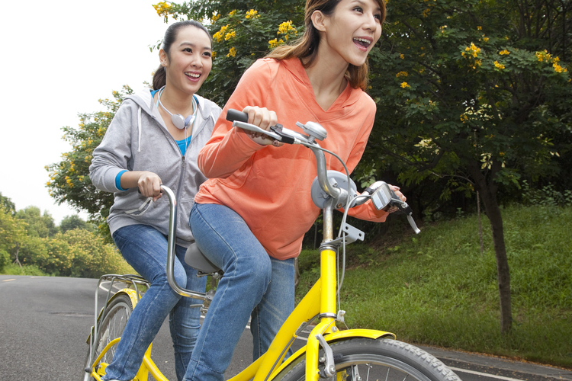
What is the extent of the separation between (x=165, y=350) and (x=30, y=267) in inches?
2671

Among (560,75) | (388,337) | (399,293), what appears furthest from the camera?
(399,293)

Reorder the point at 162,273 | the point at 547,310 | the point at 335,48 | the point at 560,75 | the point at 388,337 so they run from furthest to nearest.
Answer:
the point at 547,310 > the point at 560,75 > the point at 162,273 > the point at 335,48 > the point at 388,337

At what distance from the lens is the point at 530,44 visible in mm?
6759

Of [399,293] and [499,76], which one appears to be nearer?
[499,76]

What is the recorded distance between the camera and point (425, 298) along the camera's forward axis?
39.3 feet

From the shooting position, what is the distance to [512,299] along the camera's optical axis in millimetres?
10874

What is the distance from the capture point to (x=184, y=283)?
2.23 meters

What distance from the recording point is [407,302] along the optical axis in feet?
39.0

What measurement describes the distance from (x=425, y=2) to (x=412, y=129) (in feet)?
4.66

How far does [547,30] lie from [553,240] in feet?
23.1

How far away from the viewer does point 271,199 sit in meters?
1.92

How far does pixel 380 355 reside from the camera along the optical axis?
1425mm

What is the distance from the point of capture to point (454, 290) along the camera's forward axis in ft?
39.6

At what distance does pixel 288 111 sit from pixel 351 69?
0.32 meters

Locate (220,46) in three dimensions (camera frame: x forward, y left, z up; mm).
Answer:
(7247, 868, 1882)

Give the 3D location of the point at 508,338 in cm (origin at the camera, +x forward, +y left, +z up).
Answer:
(759, -303, -203)

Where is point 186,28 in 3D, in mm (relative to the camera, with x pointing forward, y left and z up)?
(2576, 465, 755)

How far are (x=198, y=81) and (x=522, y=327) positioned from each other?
7.61 meters

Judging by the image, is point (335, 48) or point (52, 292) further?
point (52, 292)

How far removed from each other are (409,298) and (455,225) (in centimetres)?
528

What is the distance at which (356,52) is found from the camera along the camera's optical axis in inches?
74.8
